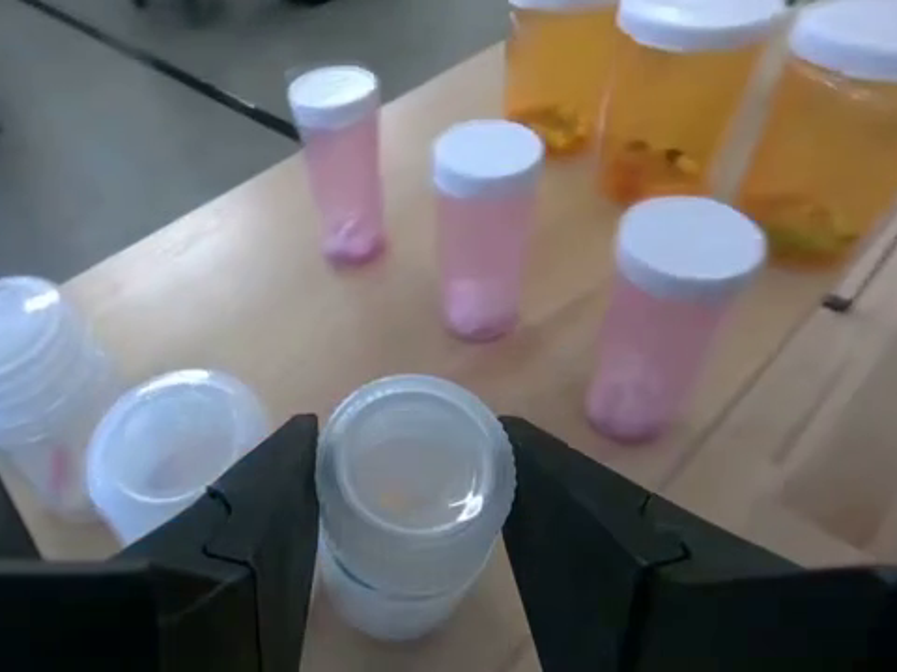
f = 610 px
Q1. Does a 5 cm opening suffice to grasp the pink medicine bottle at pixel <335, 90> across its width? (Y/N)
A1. Y

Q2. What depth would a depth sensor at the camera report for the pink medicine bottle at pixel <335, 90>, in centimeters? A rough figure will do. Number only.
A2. 18

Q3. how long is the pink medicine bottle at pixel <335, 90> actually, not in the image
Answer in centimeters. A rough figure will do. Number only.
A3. 7

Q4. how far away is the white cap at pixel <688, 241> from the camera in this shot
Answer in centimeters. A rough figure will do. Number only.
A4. 12

